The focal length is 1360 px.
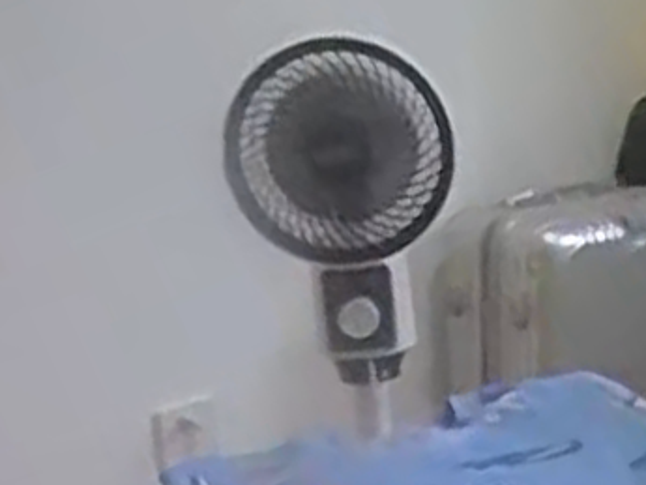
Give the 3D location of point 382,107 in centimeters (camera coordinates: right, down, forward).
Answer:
(5.6, -12.1, 124.3)

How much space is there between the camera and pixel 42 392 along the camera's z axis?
1308mm

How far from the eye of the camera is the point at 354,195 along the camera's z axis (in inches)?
49.88

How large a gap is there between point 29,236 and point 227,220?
0.205 metres

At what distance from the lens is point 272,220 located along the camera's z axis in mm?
1262

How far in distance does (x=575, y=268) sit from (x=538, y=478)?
92.7cm

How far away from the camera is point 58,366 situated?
1.285 metres

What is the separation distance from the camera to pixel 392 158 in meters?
1.253

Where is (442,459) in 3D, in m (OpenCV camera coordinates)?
(0.080, 0.146, 0.904)

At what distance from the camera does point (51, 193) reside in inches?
41.18

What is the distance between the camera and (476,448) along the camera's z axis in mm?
927

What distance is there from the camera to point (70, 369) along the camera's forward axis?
129.9cm

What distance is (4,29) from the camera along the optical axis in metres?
0.820

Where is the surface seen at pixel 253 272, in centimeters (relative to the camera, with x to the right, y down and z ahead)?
(-6.2, 2.9, 129.3)
